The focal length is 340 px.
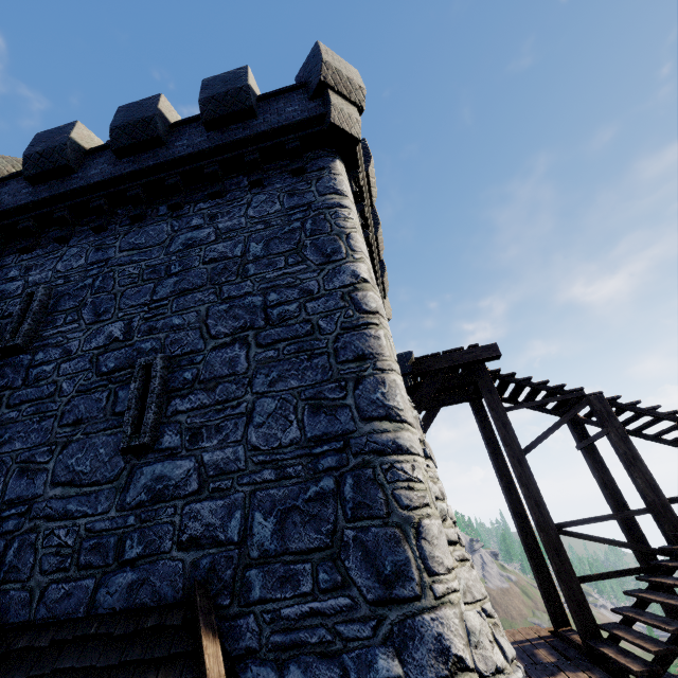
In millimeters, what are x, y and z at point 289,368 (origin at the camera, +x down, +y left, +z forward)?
(448, 757, 5211)

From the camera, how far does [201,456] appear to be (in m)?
4.78

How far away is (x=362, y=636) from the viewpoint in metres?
3.44

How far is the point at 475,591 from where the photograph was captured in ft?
12.9

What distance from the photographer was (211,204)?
25.8 feet

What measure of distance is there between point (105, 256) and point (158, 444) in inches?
199

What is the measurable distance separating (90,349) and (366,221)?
299 inches

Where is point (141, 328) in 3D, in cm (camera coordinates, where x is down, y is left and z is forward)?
(-19, 366, 628)

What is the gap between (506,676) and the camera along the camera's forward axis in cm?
343

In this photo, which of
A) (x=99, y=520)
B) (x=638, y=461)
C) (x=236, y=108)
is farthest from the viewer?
(x=236, y=108)

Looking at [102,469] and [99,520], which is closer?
[99,520]

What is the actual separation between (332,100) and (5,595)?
1037 centimetres

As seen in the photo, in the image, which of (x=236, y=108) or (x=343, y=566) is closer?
(x=343, y=566)

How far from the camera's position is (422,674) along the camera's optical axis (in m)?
3.21

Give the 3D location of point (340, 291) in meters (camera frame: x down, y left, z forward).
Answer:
(-0.80, -0.03, 5.77)

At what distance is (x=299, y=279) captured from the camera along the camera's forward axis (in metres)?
6.11

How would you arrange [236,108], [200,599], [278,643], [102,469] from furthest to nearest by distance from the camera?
[236,108], [102,469], [200,599], [278,643]

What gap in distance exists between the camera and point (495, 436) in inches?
383

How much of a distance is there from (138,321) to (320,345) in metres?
3.69

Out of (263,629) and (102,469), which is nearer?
(263,629)

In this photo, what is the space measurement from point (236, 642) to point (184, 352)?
4.02 m

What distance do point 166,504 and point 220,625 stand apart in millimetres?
1586

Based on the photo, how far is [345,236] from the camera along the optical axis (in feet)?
21.2
